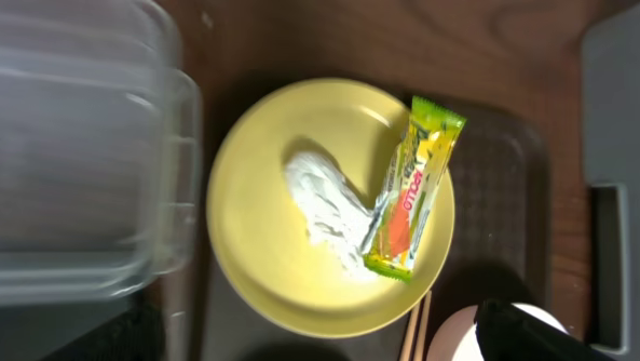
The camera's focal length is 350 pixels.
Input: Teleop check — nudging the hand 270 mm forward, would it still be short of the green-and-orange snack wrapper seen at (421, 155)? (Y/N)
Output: N.
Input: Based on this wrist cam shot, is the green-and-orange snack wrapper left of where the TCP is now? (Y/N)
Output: N.
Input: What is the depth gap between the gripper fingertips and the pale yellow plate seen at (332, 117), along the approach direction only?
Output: ~196 mm.
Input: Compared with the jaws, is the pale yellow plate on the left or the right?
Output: Right.
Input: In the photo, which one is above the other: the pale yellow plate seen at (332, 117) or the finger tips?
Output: The pale yellow plate seen at (332, 117).
